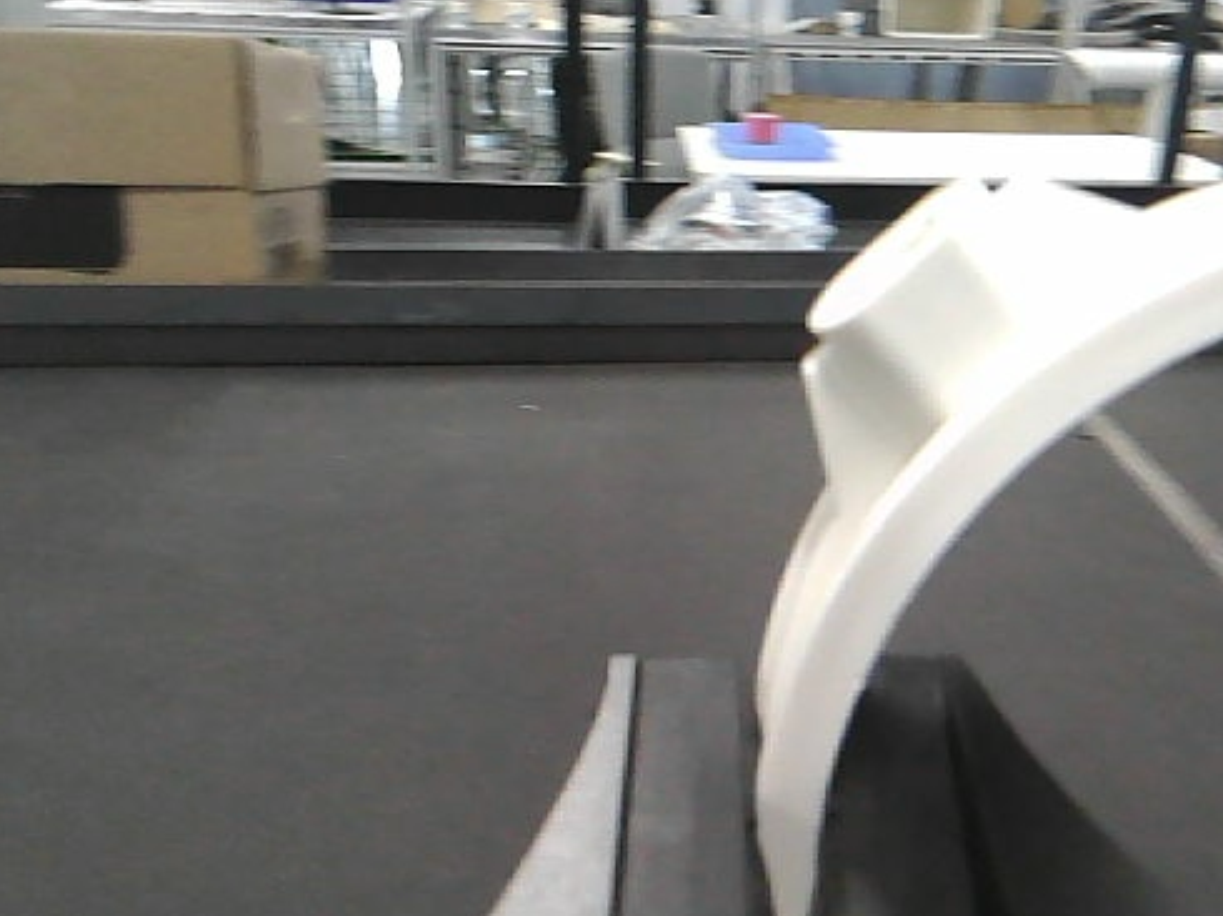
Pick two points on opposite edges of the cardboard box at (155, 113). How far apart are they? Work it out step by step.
Physical size ≈ 13.7 cm
Edges: (154, 187), (157, 34)
Size in pixels = √((157 − 154)² + (187 − 34)²) = 153 px
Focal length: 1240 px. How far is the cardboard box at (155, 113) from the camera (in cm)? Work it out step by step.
Depth = focal length × physical size / size in pixels = 1240 × 13.7 / 153 = 111.0 cm
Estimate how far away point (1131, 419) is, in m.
1.10
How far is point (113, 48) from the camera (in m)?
1.08
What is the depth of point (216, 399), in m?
1.08
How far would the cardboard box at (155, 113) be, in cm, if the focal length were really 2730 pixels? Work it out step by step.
Depth = focal length × physical size / size in pixels = 2730 × 13.7 / 153 = 244.5 cm
